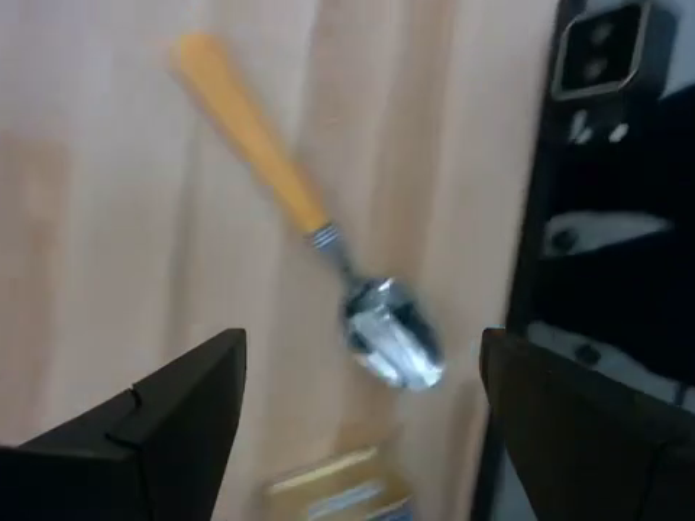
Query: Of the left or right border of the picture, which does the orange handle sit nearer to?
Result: left
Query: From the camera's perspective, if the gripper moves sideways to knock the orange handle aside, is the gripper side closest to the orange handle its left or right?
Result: left
